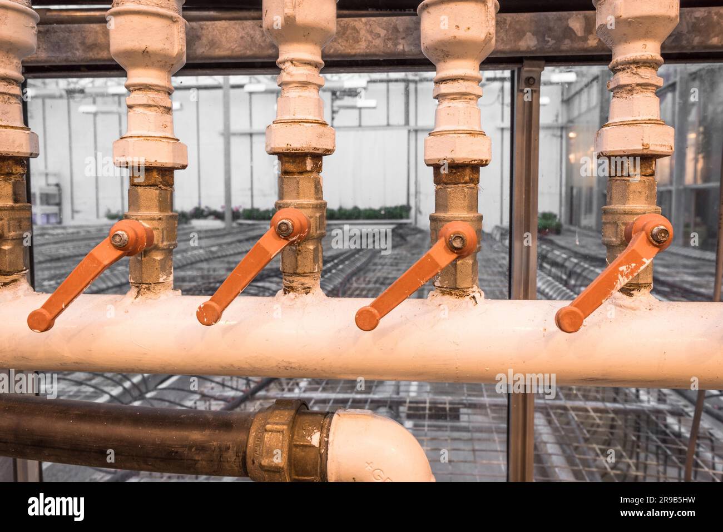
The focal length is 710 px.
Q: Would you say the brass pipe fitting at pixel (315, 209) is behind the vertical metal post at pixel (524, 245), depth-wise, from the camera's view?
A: no
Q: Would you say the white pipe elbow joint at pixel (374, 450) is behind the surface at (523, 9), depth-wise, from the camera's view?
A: no
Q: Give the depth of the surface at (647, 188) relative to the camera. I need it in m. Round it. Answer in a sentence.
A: The camera is separated from the surface at (647, 188) by 0.49 m.
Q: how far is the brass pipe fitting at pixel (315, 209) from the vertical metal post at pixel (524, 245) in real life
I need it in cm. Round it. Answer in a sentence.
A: distance from the vertical metal post at pixel (524, 245) to the brass pipe fitting at pixel (315, 209) is roughly 25 cm
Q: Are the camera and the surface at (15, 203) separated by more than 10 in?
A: yes
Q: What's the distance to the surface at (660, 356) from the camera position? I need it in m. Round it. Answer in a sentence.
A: The z-distance from the camera to the surface at (660, 356) is 0.47 m.
